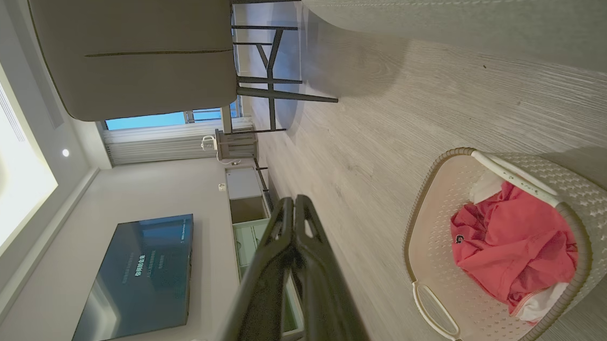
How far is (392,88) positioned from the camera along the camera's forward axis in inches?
28.23

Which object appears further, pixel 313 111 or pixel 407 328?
pixel 313 111

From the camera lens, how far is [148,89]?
0.80 metres

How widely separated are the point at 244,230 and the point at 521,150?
1921 millimetres

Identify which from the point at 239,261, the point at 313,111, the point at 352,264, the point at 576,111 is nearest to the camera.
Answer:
the point at 576,111

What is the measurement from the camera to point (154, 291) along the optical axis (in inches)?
71.73

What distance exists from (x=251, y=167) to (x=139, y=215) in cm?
123.9

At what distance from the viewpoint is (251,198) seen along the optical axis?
2.37 meters

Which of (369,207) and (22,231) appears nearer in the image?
(369,207)

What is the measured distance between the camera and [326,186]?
1.29 metres

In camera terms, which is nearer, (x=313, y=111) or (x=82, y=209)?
(x=313, y=111)

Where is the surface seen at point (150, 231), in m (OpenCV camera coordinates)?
(-1.377, 0.548, 2.313)

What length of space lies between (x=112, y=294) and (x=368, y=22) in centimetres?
230.4

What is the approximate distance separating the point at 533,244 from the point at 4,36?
3.75m

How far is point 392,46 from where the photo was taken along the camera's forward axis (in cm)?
68.6

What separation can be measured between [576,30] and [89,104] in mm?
1011

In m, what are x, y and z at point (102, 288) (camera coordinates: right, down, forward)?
(-1.447, 0.854, 1.823)

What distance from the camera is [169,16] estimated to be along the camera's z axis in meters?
0.73

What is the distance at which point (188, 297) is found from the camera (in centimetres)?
180.8

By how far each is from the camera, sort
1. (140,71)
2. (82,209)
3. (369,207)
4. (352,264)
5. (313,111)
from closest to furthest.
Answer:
(140,71) < (369,207) < (352,264) < (313,111) < (82,209)

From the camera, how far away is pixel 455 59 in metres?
0.52

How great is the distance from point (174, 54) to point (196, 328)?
67.53 inches

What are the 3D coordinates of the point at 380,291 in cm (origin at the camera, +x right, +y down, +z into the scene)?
(26.4, 41.5, 92.8)
